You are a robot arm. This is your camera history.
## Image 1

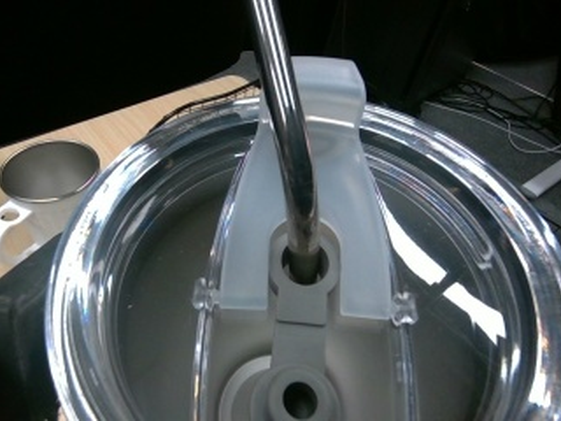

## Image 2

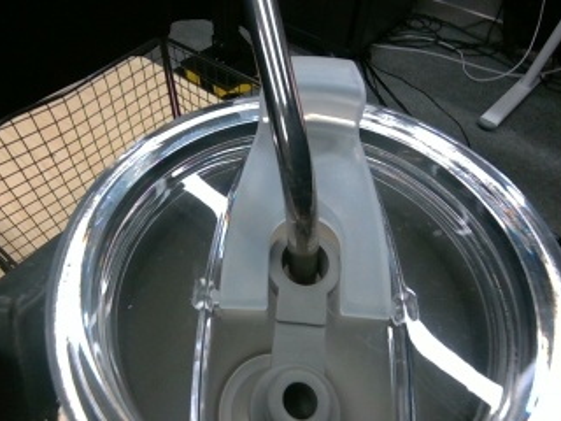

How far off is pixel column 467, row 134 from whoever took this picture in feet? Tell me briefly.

Looks like 4.9ft.

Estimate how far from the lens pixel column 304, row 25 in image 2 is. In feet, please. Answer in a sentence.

It's roughly 5.3ft from the lens.

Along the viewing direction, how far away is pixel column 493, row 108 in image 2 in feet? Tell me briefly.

5.1ft, roughly.

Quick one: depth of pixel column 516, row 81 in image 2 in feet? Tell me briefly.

Looks like 5.7ft.

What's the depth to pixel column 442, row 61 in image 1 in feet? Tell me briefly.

Approximately 5.8ft.

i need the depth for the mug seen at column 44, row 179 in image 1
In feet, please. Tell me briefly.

Somewhere near 1.2ft.

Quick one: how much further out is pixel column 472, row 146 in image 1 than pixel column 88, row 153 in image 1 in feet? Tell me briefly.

Estimated 4.6ft.

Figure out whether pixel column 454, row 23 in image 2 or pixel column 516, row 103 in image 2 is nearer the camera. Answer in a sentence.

It looks like pixel column 516, row 103 in image 2 is nearer.

